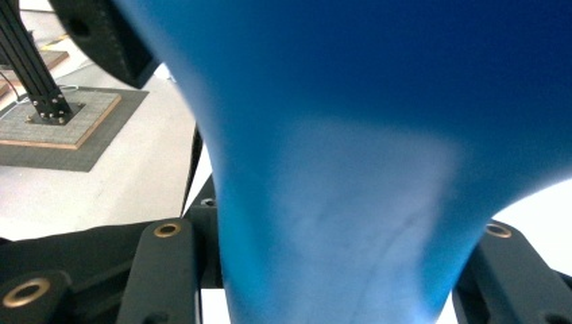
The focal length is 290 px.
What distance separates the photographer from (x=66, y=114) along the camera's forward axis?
1395mm

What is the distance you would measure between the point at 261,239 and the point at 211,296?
0.294ft

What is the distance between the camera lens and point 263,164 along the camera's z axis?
0.173ft

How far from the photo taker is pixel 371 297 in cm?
6.9

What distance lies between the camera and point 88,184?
1.10 metres

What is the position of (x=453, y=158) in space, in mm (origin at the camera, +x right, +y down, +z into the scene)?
(27, 0, 47)

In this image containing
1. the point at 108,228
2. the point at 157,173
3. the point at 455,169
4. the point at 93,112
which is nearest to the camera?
the point at 455,169

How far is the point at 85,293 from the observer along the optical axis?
2.50 inches

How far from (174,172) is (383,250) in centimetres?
119.8

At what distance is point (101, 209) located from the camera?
101.5 cm

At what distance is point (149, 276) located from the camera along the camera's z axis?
6.2 centimetres

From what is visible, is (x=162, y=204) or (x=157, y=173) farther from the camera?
(x=157, y=173)

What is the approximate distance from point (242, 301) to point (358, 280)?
3.3 centimetres

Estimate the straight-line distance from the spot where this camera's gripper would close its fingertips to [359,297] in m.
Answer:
0.05

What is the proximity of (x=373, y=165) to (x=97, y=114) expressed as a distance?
5.437 ft

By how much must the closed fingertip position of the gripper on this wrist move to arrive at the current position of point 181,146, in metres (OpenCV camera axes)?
(-0.462, -0.072, 1.165)

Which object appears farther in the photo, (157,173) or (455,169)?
(157,173)

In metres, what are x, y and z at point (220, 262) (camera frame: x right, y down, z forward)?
(-0.018, 0.028, 0.082)

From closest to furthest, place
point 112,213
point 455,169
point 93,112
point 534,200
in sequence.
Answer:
point 455,169 → point 534,200 → point 112,213 → point 93,112

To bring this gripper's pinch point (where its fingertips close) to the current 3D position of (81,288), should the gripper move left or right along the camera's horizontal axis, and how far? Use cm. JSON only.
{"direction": "left", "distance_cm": 5.3}

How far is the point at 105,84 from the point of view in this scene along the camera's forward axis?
1.64 m

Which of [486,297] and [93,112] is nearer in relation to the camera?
[486,297]

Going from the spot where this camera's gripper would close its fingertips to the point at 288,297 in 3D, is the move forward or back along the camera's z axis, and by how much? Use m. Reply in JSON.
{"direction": "back", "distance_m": 0.041}

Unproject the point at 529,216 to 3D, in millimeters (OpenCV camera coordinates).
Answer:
(205, 46, 244)

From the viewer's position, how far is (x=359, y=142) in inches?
1.86

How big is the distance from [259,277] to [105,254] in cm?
32.1
